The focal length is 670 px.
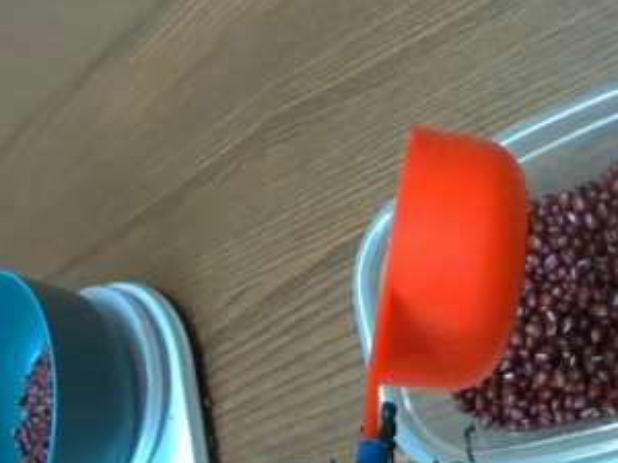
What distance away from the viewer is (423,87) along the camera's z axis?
1.188 feet

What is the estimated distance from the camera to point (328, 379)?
0.372 meters

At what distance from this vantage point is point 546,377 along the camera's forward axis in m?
0.259

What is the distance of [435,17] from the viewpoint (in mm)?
365

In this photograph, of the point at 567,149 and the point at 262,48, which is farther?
the point at 262,48

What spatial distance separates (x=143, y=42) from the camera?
55.8 centimetres

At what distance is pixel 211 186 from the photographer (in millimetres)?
470

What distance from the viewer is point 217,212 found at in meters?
0.461

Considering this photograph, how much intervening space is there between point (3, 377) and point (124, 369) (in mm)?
134

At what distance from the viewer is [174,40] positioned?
529mm

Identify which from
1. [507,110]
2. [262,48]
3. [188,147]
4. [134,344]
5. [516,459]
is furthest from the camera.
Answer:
[188,147]

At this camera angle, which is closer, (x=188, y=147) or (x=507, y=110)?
(x=507, y=110)

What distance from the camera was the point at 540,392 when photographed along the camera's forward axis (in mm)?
260

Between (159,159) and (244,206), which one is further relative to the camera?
(159,159)

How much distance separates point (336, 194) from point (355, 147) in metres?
0.029

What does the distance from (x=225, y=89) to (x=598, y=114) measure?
306 millimetres

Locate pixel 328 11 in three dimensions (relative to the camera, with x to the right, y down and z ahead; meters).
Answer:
(0.013, -0.136, 0.421)

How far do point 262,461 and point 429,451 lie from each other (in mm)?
178

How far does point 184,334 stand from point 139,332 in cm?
2.9

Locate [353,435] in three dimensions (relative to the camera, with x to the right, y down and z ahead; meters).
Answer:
(0.024, 0.110, 0.355)

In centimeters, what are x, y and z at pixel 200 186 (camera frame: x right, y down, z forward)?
(-7.3, -3.1, 47.9)

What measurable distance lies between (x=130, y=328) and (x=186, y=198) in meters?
0.103

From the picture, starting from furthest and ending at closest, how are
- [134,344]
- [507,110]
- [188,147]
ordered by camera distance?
[188,147]
[134,344]
[507,110]
